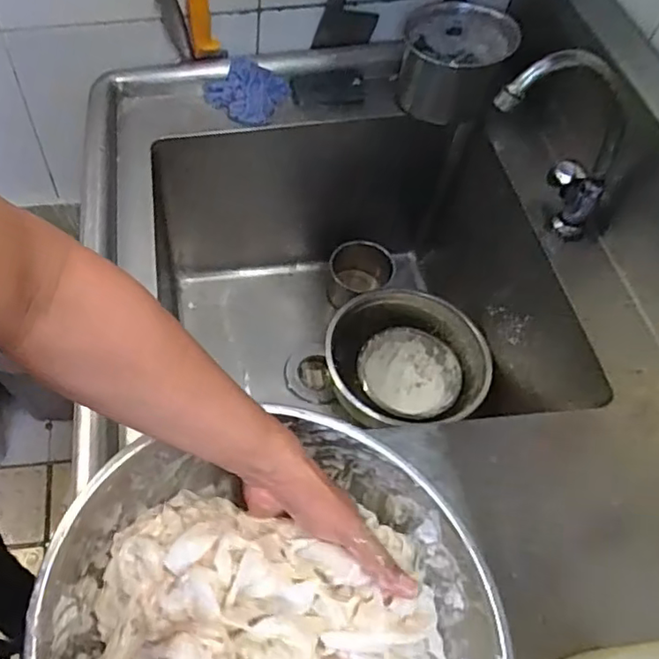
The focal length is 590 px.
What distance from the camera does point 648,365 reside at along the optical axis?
747 millimetres

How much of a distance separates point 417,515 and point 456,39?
2.262 ft

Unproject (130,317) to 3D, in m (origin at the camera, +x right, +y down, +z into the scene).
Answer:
(-0.135, -0.008, 0.375)

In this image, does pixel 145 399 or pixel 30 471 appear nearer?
pixel 145 399

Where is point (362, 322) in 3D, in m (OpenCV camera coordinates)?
(0.043, -0.010, 1.039)

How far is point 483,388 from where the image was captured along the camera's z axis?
38.26 inches

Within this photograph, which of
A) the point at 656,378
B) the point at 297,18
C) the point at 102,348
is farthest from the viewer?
the point at 297,18

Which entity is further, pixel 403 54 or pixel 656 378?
pixel 403 54

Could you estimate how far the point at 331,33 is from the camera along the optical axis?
91.4cm

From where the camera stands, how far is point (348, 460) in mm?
538

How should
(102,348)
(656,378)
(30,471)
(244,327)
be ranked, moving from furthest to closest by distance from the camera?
(30,471) → (244,327) → (656,378) → (102,348)

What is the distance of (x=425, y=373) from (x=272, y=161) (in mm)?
449

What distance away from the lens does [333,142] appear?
961 millimetres

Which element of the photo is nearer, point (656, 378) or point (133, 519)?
point (133, 519)

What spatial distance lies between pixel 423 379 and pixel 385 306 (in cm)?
14.4

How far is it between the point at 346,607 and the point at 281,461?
11.7 cm

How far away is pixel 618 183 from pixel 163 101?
613 mm

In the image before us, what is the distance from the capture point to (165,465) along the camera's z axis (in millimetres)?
507

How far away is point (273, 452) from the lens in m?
0.456

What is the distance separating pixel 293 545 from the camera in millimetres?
474

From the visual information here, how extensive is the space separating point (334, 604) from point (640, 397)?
461 mm

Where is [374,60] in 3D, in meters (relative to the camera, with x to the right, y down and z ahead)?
(0.056, -0.406, 0.930)

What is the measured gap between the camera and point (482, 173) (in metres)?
0.994
